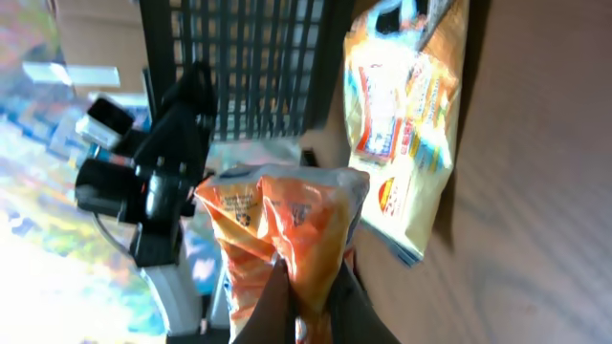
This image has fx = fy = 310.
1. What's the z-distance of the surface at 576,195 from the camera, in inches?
Approximately 5.6 in
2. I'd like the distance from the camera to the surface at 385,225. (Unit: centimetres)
Approximately 25.3 cm
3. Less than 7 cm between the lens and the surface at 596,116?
No
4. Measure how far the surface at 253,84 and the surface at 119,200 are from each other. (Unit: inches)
Approximately 9.7 in
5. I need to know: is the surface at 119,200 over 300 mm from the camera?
Yes
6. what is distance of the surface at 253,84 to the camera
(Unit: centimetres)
Approximately 47.5 cm
